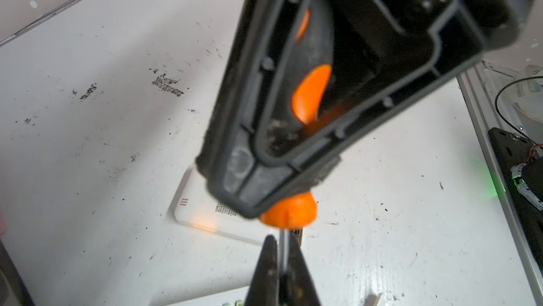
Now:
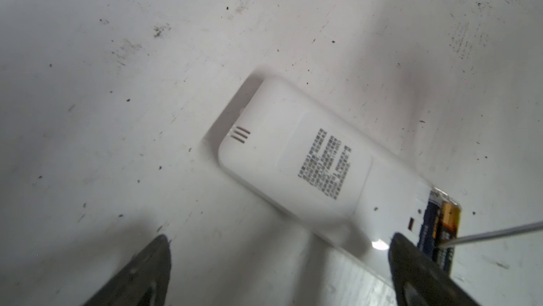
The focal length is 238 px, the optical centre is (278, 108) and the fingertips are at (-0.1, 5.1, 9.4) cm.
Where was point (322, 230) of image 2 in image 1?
[235, 234]
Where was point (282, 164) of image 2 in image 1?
[206, 209]
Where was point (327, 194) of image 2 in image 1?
[231, 214]
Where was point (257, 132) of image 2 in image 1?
[192, 197]
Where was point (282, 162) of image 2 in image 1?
[206, 208]
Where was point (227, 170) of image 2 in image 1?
[180, 220]
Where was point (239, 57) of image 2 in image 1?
[180, 158]
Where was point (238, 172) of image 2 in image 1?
[186, 220]
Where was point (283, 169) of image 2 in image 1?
[207, 211]
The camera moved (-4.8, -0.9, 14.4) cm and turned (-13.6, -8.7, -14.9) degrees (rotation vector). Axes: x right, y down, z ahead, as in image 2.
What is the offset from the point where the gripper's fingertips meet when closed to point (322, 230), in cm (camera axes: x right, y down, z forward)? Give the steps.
In image 1: (235, 234)
Lens distortion: small, but non-square pixels can throw off triangulation
Estimated depth ≈ 10.4 cm
Right of the camera ≈ 1.9 cm
Down from the camera ≈ 5.0 cm
From the fingertips = (right, down, depth) − fingertips = (1.9, 5.0, 10.4) − (-0.1, 5.1, 9.4) = (2.0, -0.1, 1.0) cm
Would closing now pinch that exact spot? maybe
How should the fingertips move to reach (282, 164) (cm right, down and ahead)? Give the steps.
In image 1: (206, 209)
Lens distortion: small
Without the rotation = (206, 209) rotated by (13.6, 8.7, 14.9) degrees = (233, 130)
Parallax in x = 233 − 282 = -49 px
Pixels from centre = 233 − 278 = -45 px
Depth = (focal length × move right − pixels from centre × move ahead) ÷ parallax = (238 × (-4.8) − (-45) × 14.4) ÷ (-49) = (-1142.4 − (-648)) ÷ (-49) = -494.4 ÷ (-49) = 10.1 cm
Right of the camera ≈ 0.2 cm
Down from the camera ≈ 2.2 cm
From the fingertips = (right, down, depth) − fingertips = (0.2, 2.2, 10.1) − (-0.1, 5.1, 9.4) = (0.3, -2.9, 0.7) cm
Would closing now pinch that exact spot? no
